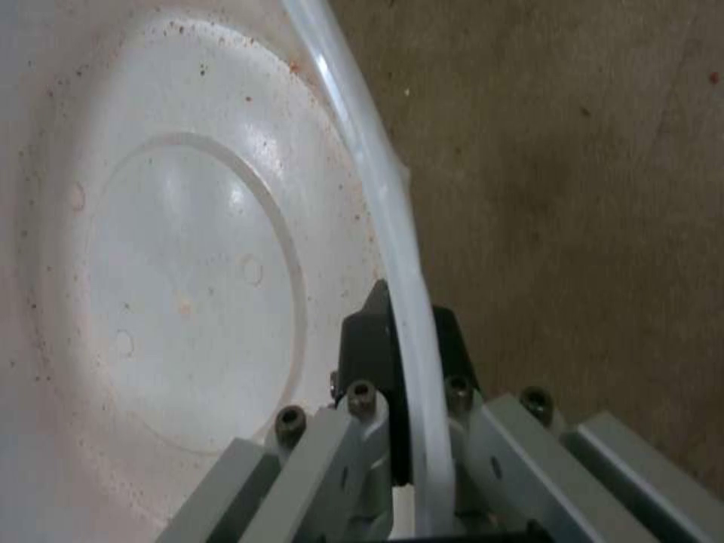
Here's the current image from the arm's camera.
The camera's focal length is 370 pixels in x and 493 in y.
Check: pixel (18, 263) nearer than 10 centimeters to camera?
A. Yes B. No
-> B
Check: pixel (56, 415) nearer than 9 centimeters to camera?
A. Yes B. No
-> B
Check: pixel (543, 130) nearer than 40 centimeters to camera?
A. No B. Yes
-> A
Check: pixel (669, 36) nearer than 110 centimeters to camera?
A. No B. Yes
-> B
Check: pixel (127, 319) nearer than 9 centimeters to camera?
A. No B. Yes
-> A
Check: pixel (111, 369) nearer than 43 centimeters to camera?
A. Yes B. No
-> A
